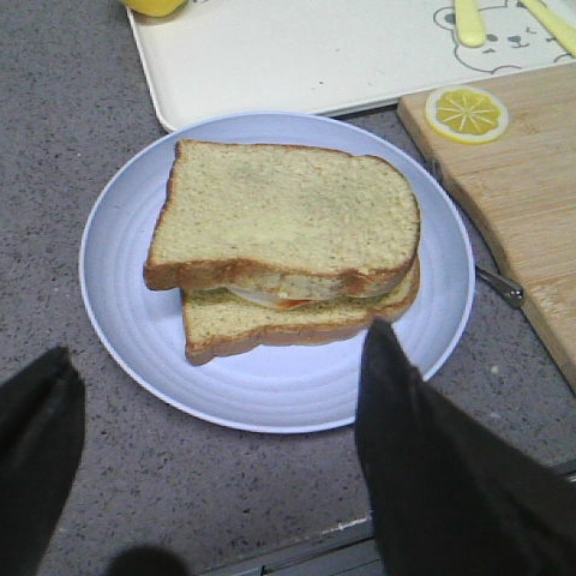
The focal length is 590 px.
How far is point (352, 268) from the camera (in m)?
0.291
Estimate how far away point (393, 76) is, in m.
0.469
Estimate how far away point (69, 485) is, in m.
0.104
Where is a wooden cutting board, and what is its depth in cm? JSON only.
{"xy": [537, 189], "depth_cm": 37.9}
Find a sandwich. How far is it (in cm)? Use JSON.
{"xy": [286, 243], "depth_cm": 30.1}
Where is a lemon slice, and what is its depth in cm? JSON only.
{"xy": [467, 114], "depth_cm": 41.5}
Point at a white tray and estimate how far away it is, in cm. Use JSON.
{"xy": [225, 57], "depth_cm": 48.8}
